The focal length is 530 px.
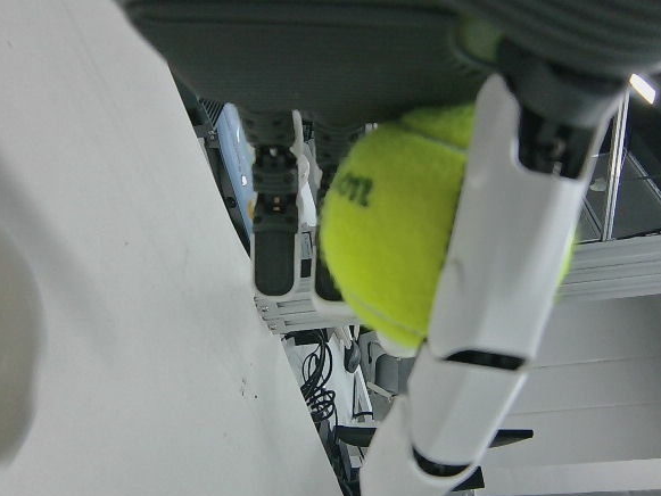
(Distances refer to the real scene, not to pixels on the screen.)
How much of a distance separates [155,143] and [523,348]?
0.424m

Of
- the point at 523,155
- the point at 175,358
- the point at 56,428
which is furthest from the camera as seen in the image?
the point at 175,358

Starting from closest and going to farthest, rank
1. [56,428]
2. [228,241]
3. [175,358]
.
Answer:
[56,428] → [175,358] → [228,241]

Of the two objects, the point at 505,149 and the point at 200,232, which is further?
the point at 200,232

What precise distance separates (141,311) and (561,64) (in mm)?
382

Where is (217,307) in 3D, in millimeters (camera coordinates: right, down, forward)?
(-113, 60, 531)

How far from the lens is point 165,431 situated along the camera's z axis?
0.407 meters

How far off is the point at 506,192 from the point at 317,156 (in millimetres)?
107

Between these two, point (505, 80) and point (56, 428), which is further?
point (56, 428)

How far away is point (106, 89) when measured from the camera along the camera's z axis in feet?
1.280

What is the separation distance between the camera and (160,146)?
0.458 metres

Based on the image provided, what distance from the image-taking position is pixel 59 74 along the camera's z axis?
0.342 metres

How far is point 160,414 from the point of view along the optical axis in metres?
0.403

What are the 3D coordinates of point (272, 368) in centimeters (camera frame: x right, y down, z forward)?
(-7.4, 15.3, 66.9)

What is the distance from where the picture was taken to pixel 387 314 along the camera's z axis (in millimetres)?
99

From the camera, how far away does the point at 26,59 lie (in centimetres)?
31.5

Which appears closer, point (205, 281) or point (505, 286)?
point (505, 286)

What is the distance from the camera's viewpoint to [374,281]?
3.84 inches

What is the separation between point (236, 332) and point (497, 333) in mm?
513

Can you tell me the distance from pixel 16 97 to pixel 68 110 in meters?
0.045

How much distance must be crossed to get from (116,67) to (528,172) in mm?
407

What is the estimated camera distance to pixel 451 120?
92mm

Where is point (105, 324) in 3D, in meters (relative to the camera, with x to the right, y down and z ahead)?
(-0.150, 0.051, 0.353)
